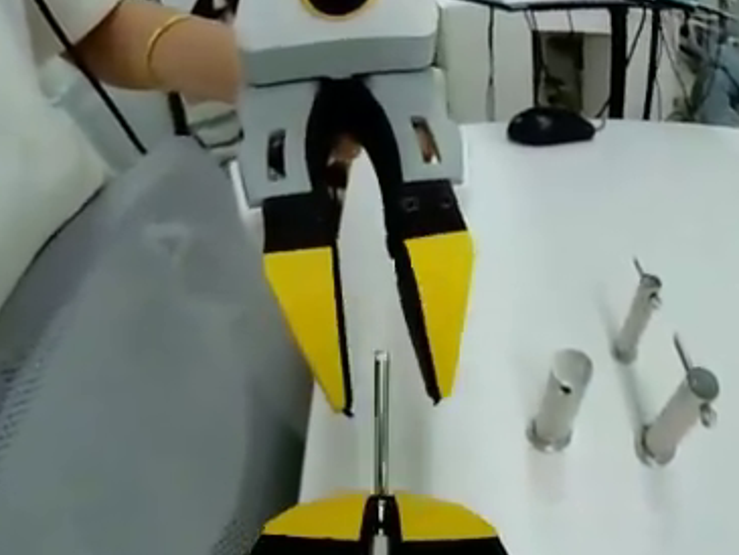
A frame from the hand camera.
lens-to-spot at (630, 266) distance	29 centimeters
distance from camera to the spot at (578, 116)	45 centimeters
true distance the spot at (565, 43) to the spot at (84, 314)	260 centimeters
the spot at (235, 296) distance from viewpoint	27 centimeters
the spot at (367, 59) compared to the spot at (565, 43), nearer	The spot at (367, 59)
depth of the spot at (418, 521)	9 centimeters
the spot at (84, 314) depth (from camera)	19 centimeters
